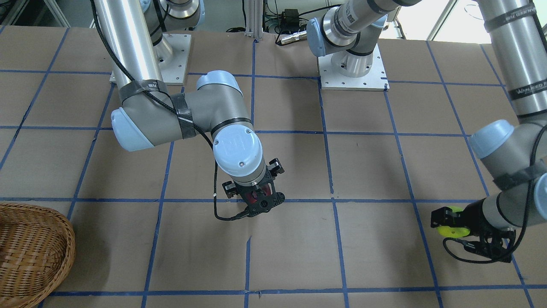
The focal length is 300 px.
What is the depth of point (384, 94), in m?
1.082
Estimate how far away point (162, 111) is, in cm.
49.0
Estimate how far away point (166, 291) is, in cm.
72.3
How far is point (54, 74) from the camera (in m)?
1.050
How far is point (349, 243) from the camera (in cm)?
80.5
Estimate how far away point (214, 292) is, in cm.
72.8
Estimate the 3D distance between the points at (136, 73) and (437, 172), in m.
0.874
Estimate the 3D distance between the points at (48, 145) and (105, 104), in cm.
20.7
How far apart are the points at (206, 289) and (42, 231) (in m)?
0.451
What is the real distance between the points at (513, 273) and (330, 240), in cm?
48.7
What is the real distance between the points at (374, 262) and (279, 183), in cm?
33.4
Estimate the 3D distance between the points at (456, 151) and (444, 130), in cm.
8.7
